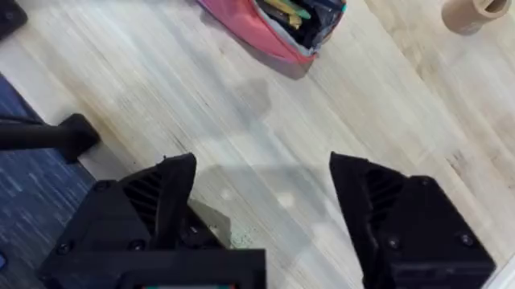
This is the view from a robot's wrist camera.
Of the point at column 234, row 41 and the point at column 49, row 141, the point at column 234, row 41 is lower.
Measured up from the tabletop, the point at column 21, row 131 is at 11.7cm.
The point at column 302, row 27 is 2.9cm above the tabletop.
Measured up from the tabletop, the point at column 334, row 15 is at 6.2cm.
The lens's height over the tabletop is 41.0cm.
